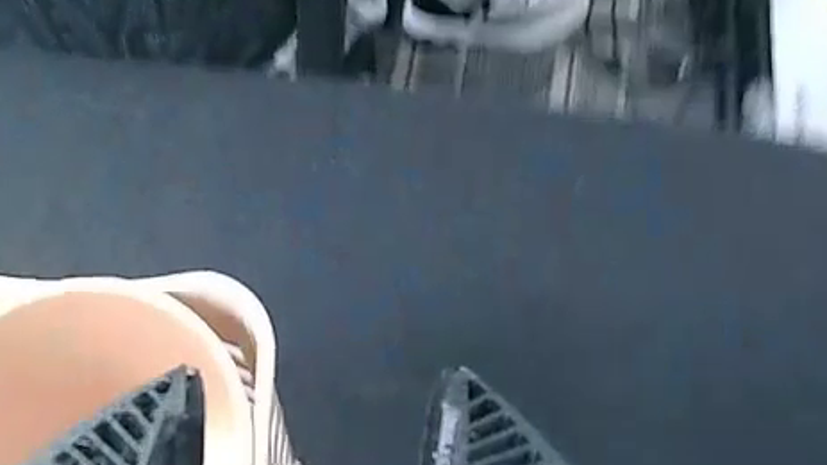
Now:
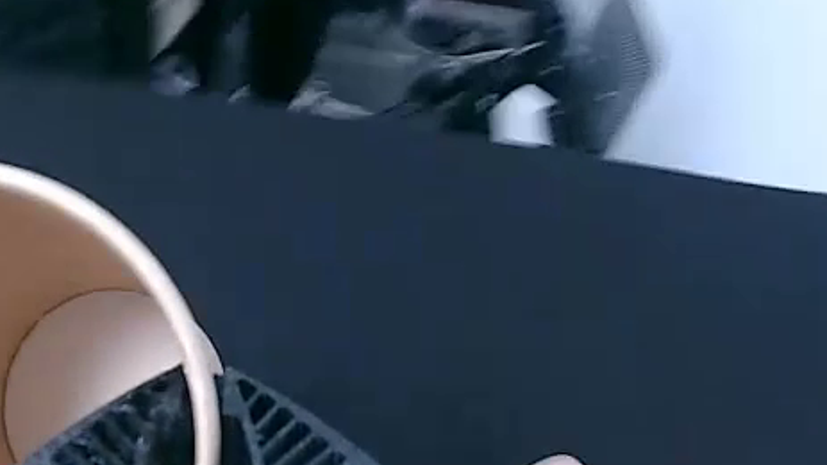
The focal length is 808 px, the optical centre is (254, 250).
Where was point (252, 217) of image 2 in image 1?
[514, 329]
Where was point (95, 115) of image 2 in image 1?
[271, 151]
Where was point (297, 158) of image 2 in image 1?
[580, 218]
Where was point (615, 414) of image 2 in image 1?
out of view
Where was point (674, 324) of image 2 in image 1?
out of view
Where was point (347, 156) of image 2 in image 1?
[662, 212]
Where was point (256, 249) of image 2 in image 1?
[523, 390]
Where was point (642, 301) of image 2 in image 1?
out of view
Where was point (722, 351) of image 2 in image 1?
out of view
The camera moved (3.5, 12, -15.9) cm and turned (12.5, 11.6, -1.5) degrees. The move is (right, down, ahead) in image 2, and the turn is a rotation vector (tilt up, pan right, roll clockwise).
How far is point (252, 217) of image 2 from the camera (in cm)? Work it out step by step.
Same point in image 1: (514, 329)
Lens distortion: small
Corrected for the turn = (514, 329) rotated by (-12.5, -11.6, 1.5) degrees = (345, 512)
Shift in y = 512 - 217 = 295 px
Pixels from centre = 512 - 250 = 262 px
Depth = (focal length * move down - pixels from centre * move ahead) / shift = (808 * 12 - 262 * (-15.9)) / 295 = (9696 - (-4165.8)) / 295 = 13861.8 / 295 = 47.0 cm
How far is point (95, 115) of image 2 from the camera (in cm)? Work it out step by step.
Same point in image 1: (271, 151)
Lens distortion: small
Corrected for the turn = (271, 151) rotated by (-12.5, -11.6, 1.5) degrees = (106, 327)
Shift in y = 327 - 115 = 212 px
Pixels from centre = 327 - 250 = 77 px
Depth = (focal length * move down - pixels from centre * move ahead) / shift = (808 * 12 - 77 * (-15.9)) / 212 = (9696 - (-1224.3)) / 212 = 10920.3 / 212 = 51.5 cm
